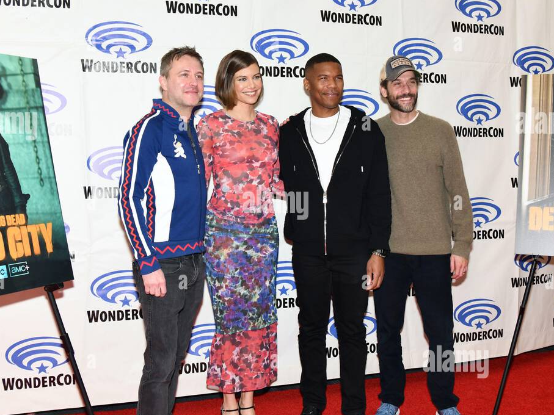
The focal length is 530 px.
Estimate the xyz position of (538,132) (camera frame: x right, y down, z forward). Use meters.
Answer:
(1.38, -0.39, 2.84)

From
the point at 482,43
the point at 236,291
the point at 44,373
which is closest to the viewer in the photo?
the point at 236,291

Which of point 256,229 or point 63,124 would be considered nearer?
point 256,229

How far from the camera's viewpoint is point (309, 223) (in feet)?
8.48

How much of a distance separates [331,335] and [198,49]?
2.05 metres

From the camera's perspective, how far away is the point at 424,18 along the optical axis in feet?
12.2

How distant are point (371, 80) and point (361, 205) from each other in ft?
4.46

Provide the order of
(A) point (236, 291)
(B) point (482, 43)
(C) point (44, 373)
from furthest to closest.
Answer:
(B) point (482, 43)
(C) point (44, 373)
(A) point (236, 291)

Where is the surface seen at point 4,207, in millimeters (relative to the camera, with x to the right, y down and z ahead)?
(-1058, 2, 2062)

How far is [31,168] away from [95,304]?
1.25 metres

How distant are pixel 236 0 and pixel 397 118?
1.33 metres

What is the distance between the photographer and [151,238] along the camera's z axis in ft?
7.20

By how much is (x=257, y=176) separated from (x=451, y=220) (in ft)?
3.63

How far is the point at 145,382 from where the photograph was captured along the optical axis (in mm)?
2262

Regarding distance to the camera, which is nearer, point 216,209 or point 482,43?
point 216,209

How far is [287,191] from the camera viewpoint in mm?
2684

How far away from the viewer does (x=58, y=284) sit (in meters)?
2.24

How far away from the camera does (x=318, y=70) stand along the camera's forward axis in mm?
2581

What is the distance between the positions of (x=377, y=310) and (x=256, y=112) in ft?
4.03

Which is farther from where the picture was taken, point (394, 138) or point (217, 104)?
point (217, 104)

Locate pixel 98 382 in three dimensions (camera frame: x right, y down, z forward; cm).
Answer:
(-108, 106, 318)

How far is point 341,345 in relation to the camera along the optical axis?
8.63 feet

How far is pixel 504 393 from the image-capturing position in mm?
3254
